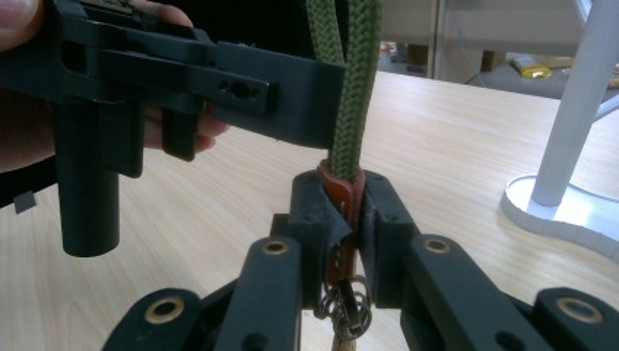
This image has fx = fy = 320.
Prompt: From the camera's point of view, is point <180, 91> more than 51 mm away?
Response: yes

Prompt: Does point <453, 261> appear closer to the camera than point <453, 224> in this picture?
Response: yes

Prompt: What's the as-the-crow-flies distance from point <330, 206> to point <180, 91> in millimetres?
Response: I'd say 54 mm.

